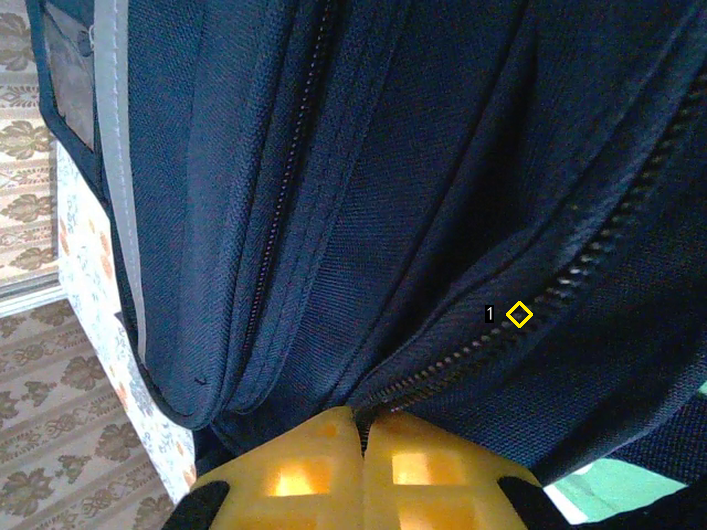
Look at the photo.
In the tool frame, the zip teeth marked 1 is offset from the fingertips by 2 cm to the right, 4 cm up and 2 cm back.
